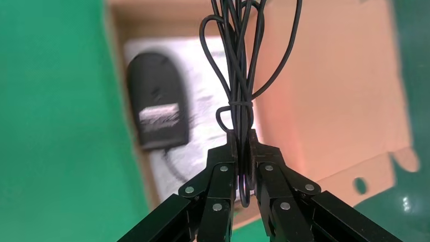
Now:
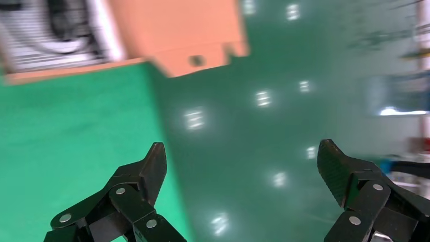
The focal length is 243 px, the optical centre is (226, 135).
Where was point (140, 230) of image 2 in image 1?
on the gripper
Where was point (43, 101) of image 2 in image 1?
out of view
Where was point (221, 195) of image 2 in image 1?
out of view
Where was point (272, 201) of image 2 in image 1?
out of view
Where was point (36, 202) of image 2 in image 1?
out of view
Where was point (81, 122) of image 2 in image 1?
out of view
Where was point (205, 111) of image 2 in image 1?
hidden
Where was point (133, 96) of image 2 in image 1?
hidden
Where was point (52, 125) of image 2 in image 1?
out of view
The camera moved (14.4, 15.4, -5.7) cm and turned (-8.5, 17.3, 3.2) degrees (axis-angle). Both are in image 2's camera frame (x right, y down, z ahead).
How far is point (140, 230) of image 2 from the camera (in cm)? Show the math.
In image 1: it moves with the camera, so can't triangulate
Depth by eye ≈ 7.9 cm
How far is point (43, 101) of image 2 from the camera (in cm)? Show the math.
In image 1: out of view, so can't triangulate
Depth by eye ≈ 34.2 cm
